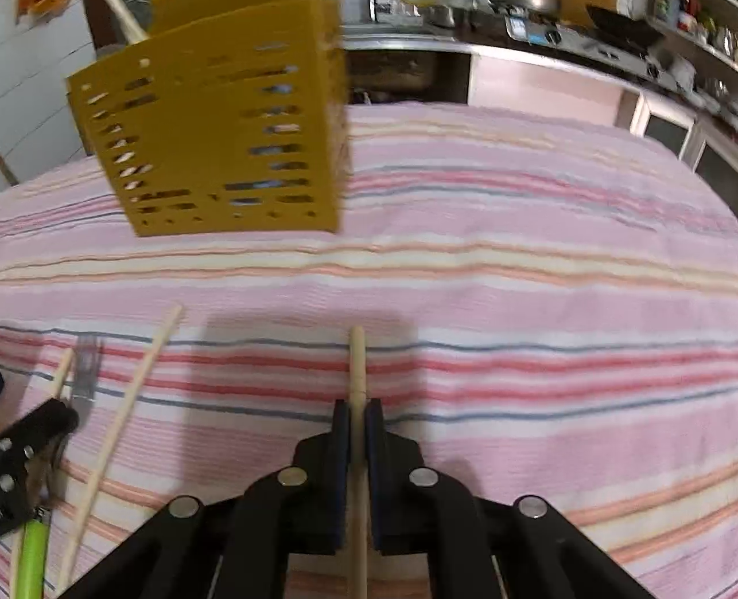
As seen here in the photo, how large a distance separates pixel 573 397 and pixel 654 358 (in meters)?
0.060

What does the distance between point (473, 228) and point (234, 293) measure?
135 millimetres

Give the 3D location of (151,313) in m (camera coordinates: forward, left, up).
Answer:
(0.163, 0.116, -0.006)

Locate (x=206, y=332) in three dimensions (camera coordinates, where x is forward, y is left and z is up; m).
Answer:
(0.154, 0.076, -0.015)

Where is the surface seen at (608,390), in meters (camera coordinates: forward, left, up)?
(0.127, -0.107, -0.039)

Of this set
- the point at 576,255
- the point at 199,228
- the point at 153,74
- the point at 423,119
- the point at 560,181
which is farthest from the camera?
the point at 423,119

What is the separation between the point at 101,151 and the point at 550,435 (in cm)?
27.8

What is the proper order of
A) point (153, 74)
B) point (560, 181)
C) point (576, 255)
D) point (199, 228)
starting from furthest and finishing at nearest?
point (560, 181), point (199, 228), point (576, 255), point (153, 74)

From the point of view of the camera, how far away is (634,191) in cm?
22.8

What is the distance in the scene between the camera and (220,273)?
18.0cm

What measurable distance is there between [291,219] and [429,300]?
94mm

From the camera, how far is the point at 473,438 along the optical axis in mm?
120

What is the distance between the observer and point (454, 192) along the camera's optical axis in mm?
217

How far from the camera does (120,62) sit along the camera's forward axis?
116 mm

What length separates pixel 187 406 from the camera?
5.13 inches

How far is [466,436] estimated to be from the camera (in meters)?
0.121

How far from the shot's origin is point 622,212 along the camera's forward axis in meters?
0.208

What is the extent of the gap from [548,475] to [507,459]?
0.061 ft

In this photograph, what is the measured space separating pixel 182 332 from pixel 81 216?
0.210m

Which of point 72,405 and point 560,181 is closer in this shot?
point 72,405

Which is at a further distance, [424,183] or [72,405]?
[424,183]

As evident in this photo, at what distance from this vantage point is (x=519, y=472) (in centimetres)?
11.1

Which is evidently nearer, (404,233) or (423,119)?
(404,233)
